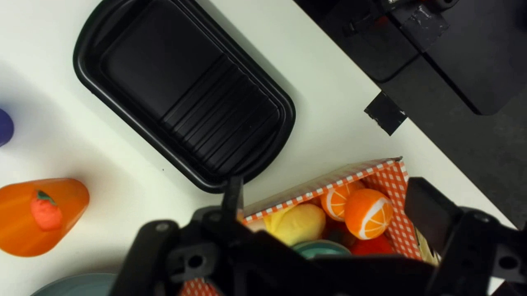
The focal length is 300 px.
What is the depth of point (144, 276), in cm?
8.6
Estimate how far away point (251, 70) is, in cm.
35.7
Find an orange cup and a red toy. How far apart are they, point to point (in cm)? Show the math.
Orange cup: pixel (18, 218), depth ≈ 33.9 cm
Red toy: pixel (47, 212), depth ≈ 33.4 cm
Offset in the image plane ≈ 3.8 cm
Depth offset = 33.9 − 33.4 = 0.5 cm
Total distance = √(offset in the image plane² + depth offset²) = √(3.8² + 0.5²) = 3.8 cm
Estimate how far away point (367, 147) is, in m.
0.40
